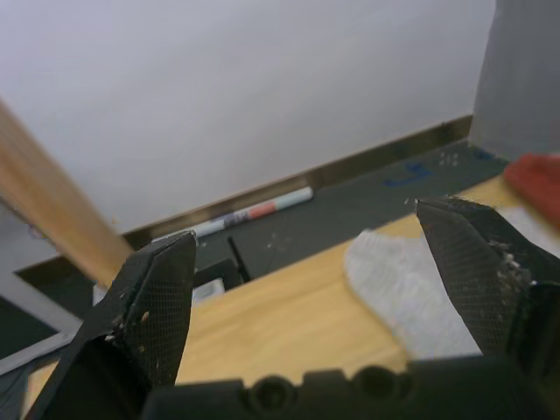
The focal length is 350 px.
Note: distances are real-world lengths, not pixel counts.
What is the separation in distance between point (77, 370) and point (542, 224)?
0.966 feet

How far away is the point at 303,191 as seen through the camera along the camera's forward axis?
1161 mm

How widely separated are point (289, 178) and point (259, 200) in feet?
0.426

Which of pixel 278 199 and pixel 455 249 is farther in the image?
pixel 278 199

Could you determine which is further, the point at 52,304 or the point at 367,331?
the point at 52,304

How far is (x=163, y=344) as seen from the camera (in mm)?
75

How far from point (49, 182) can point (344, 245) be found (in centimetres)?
23.1

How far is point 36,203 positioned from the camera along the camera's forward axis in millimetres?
197

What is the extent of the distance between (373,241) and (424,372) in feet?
0.800

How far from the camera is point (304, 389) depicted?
0.055m

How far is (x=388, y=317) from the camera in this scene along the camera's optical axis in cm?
25.5

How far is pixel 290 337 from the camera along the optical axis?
0.264m

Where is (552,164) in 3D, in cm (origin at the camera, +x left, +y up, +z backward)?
(-21.2, 3.9, -26.2)

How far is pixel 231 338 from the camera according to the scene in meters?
0.270

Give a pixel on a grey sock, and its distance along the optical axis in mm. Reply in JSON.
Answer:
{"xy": [402, 280], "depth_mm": 272}

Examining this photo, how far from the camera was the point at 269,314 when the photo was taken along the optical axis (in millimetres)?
280

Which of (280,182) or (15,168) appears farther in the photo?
(280,182)

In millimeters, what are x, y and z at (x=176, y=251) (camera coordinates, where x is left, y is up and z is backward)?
(28, -10, -91)
